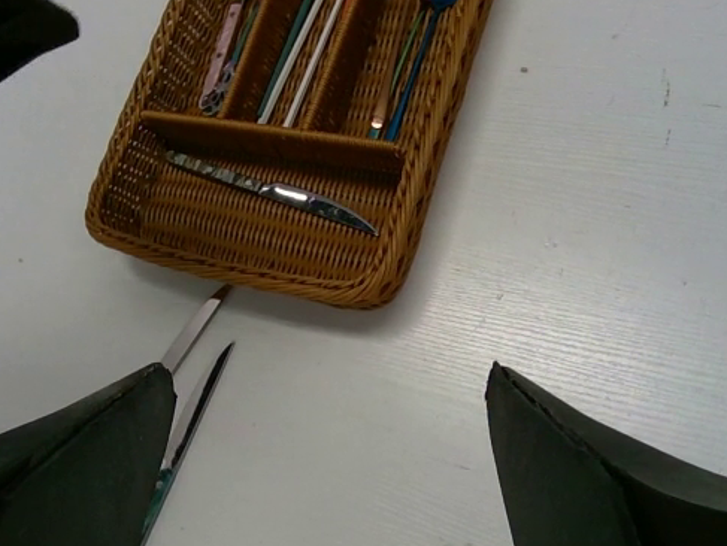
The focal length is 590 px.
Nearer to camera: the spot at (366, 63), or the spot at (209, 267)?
The spot at (209, 267).
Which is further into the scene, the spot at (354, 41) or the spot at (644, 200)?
The spot at (354, 41).
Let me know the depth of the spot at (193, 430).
Approximately 48.0cm.
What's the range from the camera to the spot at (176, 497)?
Approximately 46.6cm.
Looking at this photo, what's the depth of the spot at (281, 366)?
Approximately 47.7cm.
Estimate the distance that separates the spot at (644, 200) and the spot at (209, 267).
Approximately 32.9cm.
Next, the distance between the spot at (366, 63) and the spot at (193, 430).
Approximately 35.8cm.
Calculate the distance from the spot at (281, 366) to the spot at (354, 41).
Approximately 28.6cm.
